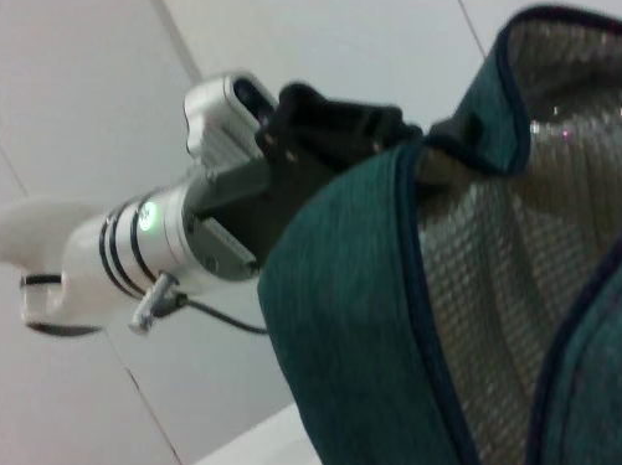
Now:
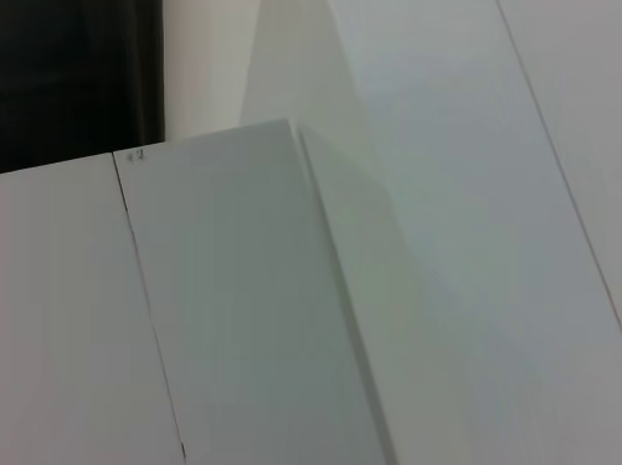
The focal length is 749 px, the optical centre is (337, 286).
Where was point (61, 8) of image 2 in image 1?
out of view
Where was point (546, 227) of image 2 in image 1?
out of view
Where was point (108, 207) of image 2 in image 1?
out of view
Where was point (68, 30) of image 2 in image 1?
out of view
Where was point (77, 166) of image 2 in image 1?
out of view
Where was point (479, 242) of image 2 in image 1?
out of view
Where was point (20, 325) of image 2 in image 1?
out of view
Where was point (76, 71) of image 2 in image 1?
out of view
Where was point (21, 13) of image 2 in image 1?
out of view
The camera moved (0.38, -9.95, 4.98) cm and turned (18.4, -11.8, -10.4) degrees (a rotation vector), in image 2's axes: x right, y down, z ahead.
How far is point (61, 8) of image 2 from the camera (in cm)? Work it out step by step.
In image 1: out of view, so can't triangulate
Depth by eye ≈ 371.2 cm
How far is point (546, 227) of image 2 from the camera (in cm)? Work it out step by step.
In image 1: out of view, so can't triangulate
Depth by eye ≈ 73.8 cm
